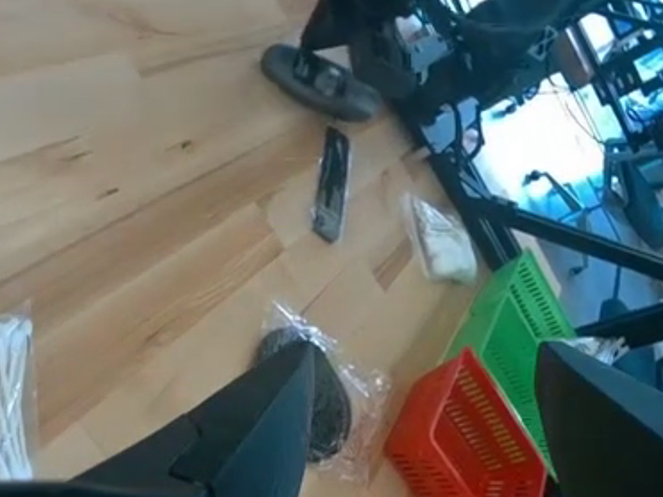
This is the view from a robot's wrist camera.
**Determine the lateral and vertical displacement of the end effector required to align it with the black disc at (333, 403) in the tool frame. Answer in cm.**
Go 4.7 centimetres left and 18.4 centimetres down.

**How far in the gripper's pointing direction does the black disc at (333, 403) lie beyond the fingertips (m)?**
The black disc at (333, 403) is 0.270 metres ahead.

